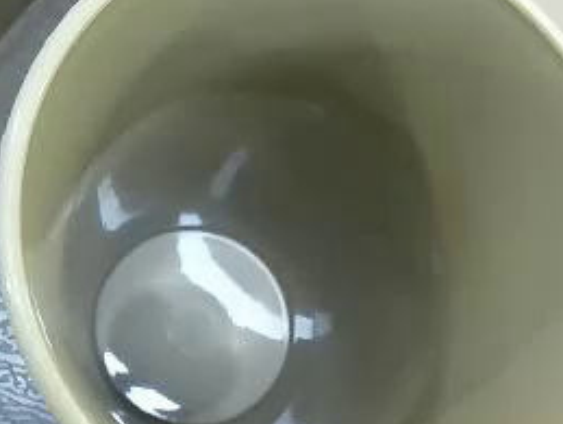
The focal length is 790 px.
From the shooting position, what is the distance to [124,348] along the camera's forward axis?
0.211m

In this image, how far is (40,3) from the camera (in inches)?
10.31

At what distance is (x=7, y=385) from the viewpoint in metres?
0.228

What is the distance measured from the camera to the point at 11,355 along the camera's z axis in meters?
0.230

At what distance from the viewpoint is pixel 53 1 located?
26.3 cm

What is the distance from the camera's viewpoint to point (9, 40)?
0.257 meters

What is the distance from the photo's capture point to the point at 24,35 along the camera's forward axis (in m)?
0.258
